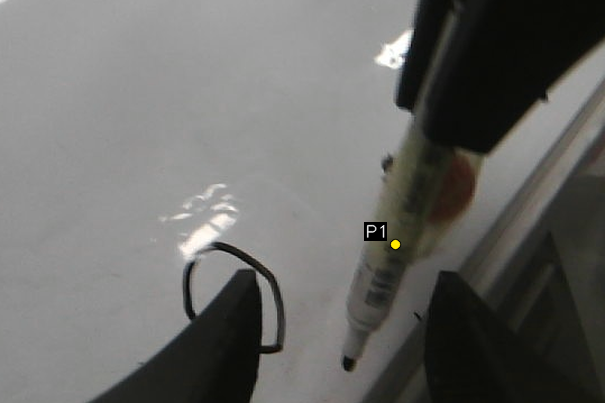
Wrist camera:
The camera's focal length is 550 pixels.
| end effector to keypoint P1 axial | 51 millimeters |
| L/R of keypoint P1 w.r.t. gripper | right |
